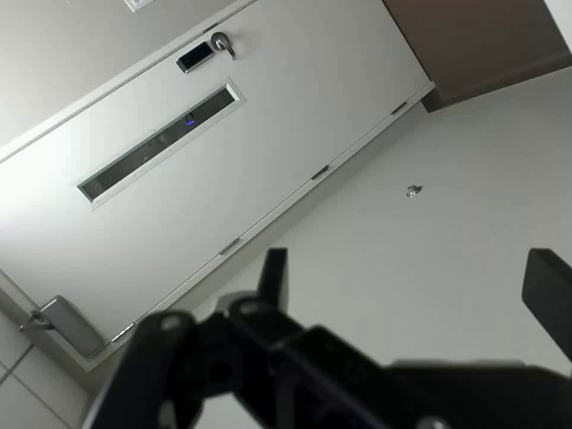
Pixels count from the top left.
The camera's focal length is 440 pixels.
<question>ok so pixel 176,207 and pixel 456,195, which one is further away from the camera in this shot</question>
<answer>pixel 176,207</answer>
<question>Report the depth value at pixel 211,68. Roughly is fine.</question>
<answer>~2.4 m</answer>
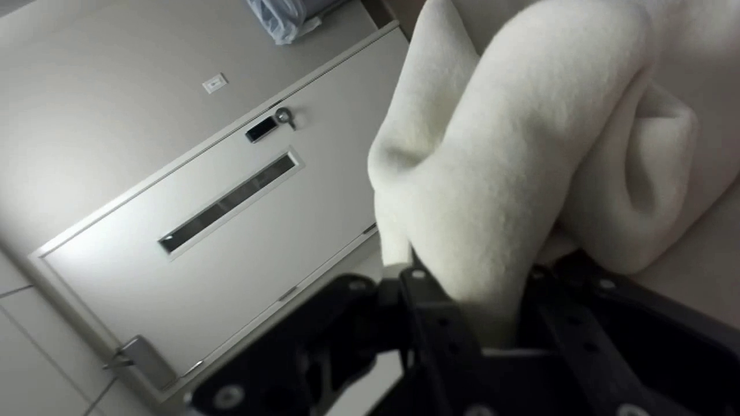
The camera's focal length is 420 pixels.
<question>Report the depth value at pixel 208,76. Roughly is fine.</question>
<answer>~2.5 m</answer>
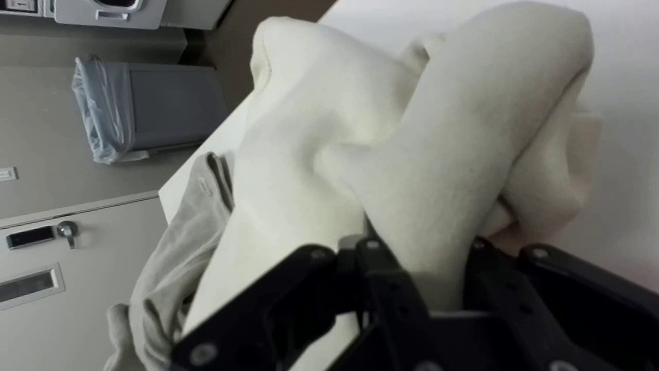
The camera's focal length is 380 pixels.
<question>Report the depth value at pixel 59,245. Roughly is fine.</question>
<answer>~2.1 m</answer>
